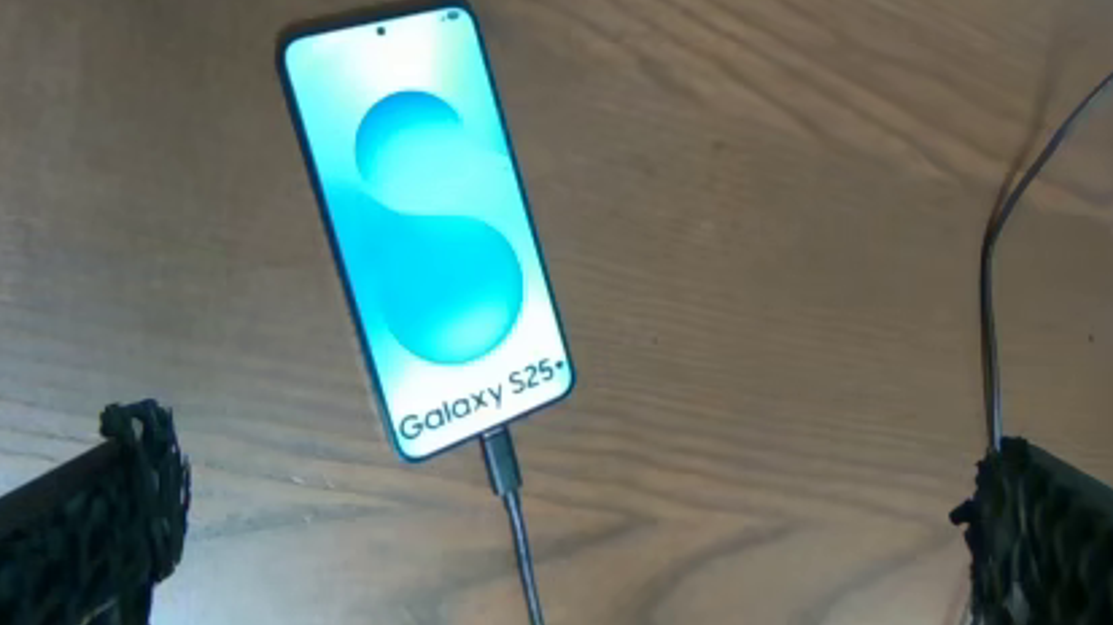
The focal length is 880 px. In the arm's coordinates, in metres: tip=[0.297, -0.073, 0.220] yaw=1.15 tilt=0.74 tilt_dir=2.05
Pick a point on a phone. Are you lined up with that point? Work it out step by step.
Phone: at (429, 227)
Where the gripper would land if lowered straight down: (239, 340)
Offset right in the picture ≈ 0.062 m
Offset up in the picture ≈ 0.040 m
Picture right, in the arm's axes = (cos(yaw), sin(yaw)) = (cos(1.15), sin(1.15)) = (0.408, 0.913)
Picture up, in the arm's axes = (-sin(yaw), cos(yaw)) = (-0.913, 0.408)
Move = offset right * picture right + offset up * picture up = 0.062 * (0.408, 0.913) + 0.040 * (-0.913, 0.408) = (-0.011, 0.073) m
Target = tip + move = (0.297, -0.073) + (-0.011, 0.073) = (0.286, 0.000) m
Length of the move = sqrt((-0.011)^2 + 0.073^2) = 0.074 m
Lined up (within 0.02 m)? 0.074 >= 0.02, so no
